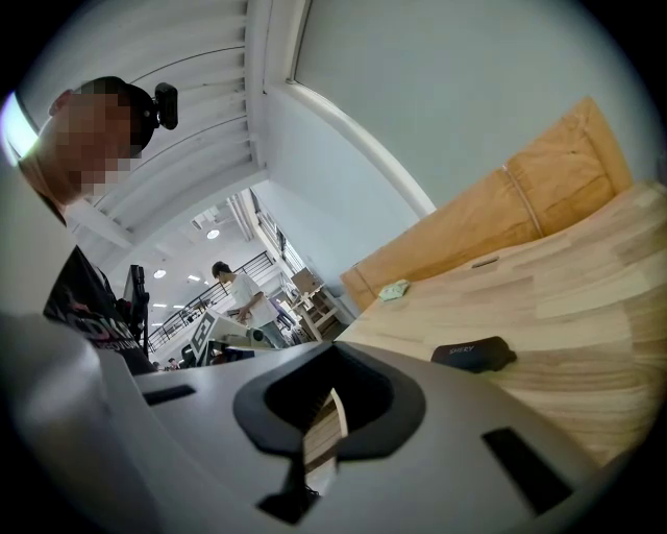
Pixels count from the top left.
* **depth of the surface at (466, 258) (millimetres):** 578
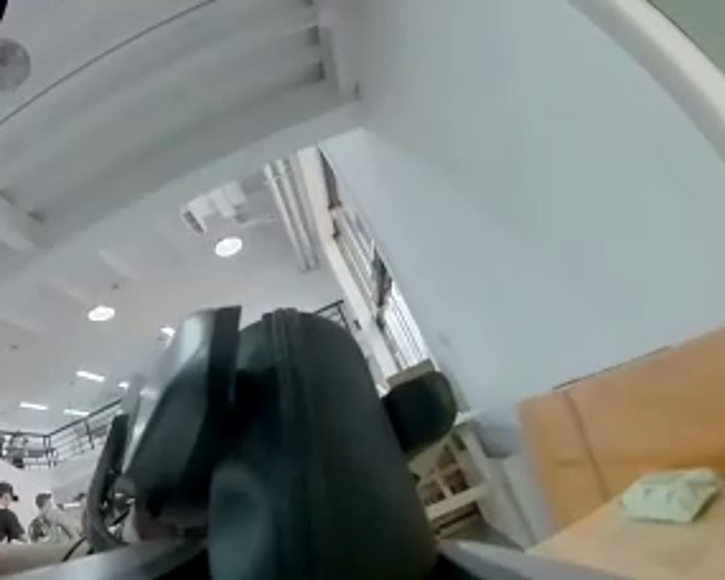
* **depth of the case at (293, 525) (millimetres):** 79
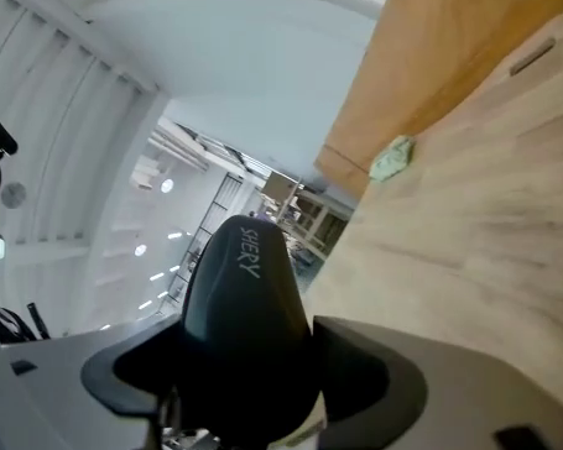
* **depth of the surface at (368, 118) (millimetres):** 664
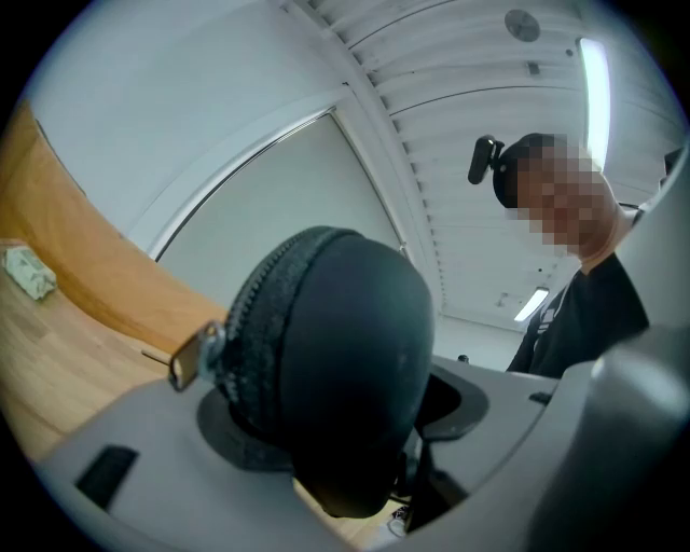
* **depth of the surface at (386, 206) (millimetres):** 1585
